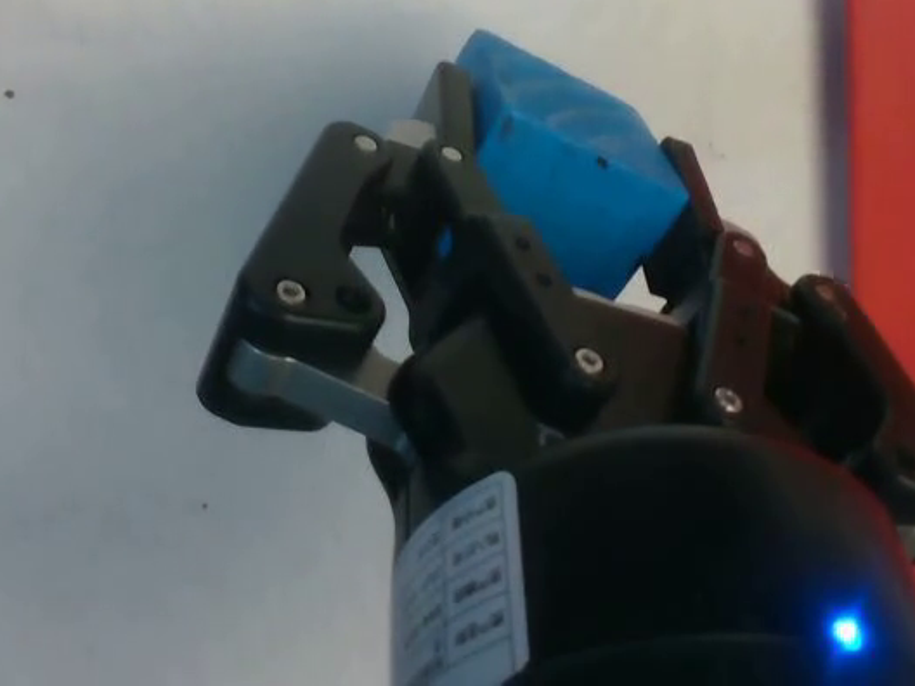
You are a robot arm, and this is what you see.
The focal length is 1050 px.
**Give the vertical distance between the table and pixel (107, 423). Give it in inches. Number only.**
0.0

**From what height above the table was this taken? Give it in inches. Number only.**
12.8

